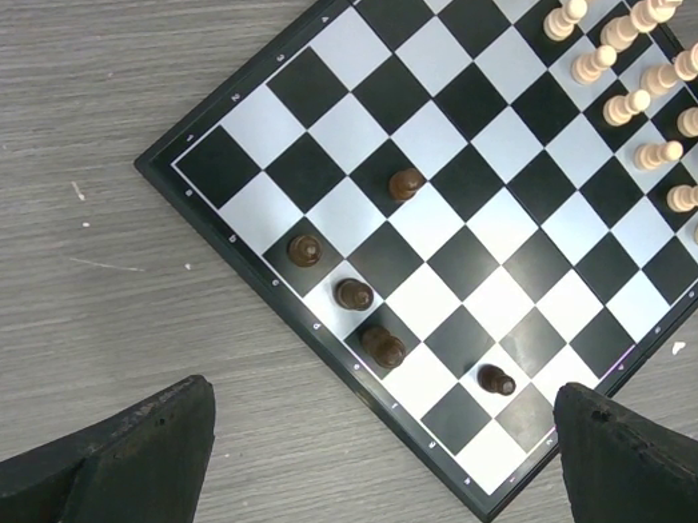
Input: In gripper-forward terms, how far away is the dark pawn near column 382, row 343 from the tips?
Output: 9.7 centimetres
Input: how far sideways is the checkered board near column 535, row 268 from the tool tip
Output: 8.6 centimetres to the right
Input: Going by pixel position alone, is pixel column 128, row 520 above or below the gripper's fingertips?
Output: below
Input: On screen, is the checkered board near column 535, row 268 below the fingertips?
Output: no
